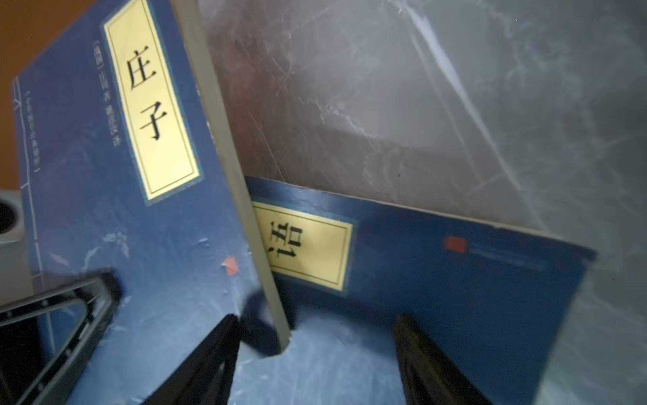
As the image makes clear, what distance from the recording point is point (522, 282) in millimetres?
91

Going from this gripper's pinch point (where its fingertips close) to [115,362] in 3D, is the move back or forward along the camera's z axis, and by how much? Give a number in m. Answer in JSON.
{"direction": "forward", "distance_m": 0.017}

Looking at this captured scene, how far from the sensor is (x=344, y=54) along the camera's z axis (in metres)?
0.148

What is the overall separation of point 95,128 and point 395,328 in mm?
173

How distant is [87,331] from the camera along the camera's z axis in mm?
106

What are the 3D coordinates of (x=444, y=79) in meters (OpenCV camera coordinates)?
(0.068, -0.057, 0.119)

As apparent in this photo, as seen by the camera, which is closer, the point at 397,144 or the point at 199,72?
the point at 199,72

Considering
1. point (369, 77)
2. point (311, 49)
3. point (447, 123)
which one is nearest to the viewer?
point (447, 123)

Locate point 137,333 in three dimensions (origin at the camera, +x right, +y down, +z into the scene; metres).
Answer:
(-0.085, 0.061, 0.108)

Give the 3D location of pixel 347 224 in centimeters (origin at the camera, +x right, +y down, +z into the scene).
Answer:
(1.4, 1.2, 10.3)

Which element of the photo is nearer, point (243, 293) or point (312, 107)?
point (243, 293)

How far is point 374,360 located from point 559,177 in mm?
111

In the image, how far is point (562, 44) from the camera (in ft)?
0.320

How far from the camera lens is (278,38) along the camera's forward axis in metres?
0.177

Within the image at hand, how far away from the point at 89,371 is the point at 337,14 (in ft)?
0.787

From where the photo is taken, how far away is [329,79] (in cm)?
15.3

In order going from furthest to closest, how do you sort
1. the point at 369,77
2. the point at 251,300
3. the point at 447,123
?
the point at 369,77, the point at 447,123, the point at 251,300

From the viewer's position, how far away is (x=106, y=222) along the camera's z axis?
4.50 inches

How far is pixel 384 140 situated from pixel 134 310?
0.154 m

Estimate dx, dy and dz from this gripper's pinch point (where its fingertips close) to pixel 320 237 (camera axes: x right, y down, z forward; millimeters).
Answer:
(3, -32, 11)

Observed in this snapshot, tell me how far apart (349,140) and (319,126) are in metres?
0.025

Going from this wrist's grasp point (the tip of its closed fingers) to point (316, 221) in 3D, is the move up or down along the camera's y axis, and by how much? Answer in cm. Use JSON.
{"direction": "up", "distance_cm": 3.9}

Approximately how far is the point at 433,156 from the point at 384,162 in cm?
2.6

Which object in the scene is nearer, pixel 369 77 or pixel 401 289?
pixel 401 289

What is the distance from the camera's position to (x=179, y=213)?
0.329 ft

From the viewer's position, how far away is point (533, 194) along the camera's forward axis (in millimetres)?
100

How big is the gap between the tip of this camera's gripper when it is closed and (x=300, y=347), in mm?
22
